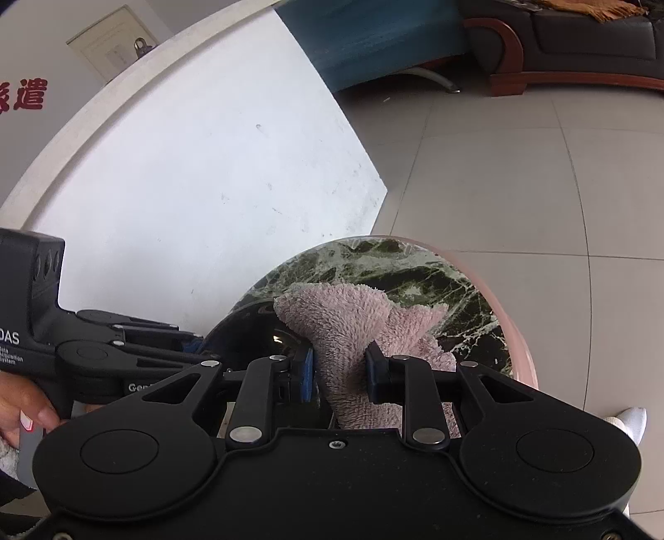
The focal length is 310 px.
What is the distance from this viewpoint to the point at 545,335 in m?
0.586

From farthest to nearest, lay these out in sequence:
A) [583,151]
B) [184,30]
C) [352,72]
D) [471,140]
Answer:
1. [352,72]
2. [471,140]
3. [583,151]
4. [184,30]

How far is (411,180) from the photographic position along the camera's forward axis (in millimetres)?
1104

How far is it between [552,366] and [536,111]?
1.029m

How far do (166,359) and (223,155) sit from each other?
523 mm

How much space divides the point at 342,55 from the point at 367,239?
1.623 m

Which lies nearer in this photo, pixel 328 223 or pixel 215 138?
pixel 215 138

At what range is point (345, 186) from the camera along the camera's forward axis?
919 millimetres

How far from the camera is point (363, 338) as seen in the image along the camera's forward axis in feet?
0.449

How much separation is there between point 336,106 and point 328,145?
0.149 m

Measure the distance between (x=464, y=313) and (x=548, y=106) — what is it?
1.302m

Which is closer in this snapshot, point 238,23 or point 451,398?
point 451,398

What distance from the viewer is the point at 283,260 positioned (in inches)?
28.73

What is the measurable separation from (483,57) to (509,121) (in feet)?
1.130

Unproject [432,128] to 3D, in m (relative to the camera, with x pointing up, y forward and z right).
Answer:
(0.632, 1.227, 0.414)

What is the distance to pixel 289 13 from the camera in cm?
166.1

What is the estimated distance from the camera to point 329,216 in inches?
34.11

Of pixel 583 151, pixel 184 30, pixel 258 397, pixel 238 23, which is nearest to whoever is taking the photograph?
pixel 258 397

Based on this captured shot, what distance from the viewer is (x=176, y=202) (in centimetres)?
50.3

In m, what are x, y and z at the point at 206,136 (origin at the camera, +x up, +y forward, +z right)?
(0.268, 0.536, -0.264)

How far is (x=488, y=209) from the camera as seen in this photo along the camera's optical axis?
33.73 inches

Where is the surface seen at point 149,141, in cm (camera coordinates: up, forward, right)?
(22.9, 43.8, -33.6)

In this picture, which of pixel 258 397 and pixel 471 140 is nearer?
pixel 258 397
